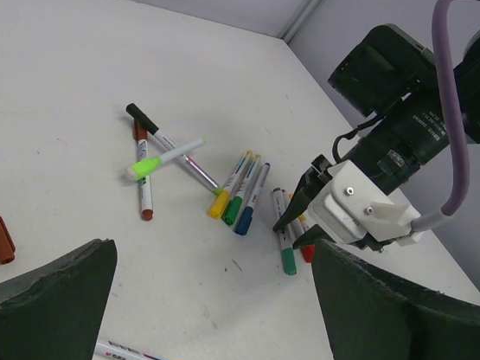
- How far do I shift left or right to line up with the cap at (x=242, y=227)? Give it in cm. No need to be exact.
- Right 3 centimeters.
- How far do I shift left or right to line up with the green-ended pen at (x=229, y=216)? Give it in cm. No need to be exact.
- Right 2 centimeters.
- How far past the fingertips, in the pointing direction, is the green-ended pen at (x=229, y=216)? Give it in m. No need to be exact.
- 0.15 meters.
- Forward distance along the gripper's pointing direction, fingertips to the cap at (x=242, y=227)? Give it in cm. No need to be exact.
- 14 centimeters.
